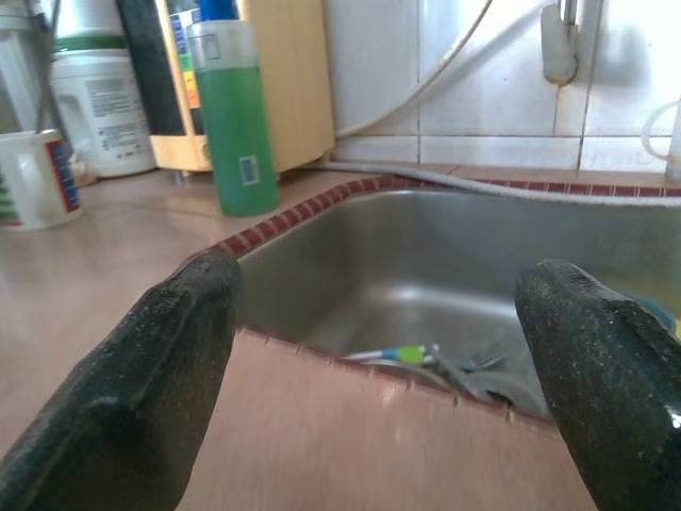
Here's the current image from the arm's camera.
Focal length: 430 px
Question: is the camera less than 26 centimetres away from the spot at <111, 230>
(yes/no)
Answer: no

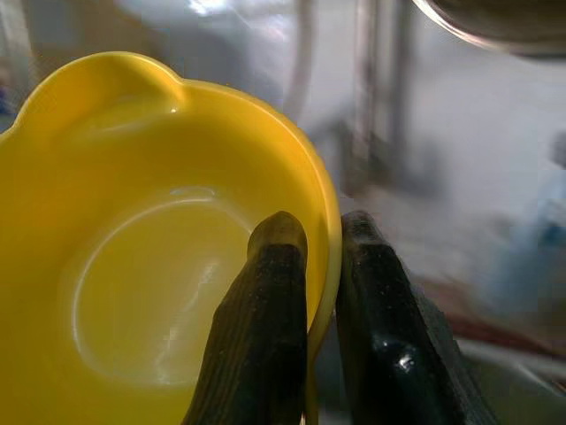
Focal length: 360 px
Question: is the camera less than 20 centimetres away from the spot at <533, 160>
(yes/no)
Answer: no

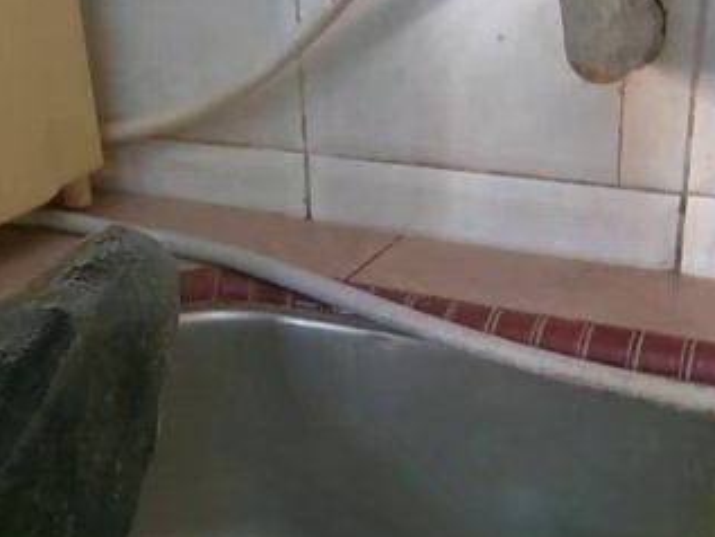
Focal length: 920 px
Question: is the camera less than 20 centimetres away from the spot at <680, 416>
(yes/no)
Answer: no

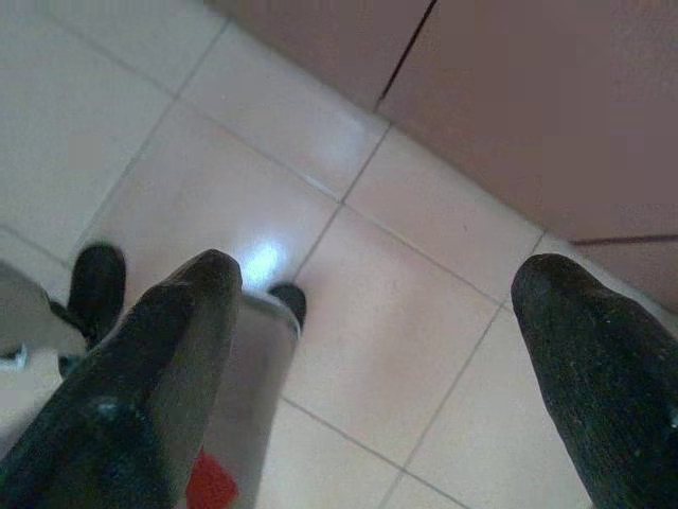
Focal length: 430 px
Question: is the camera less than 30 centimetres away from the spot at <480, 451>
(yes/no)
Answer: no

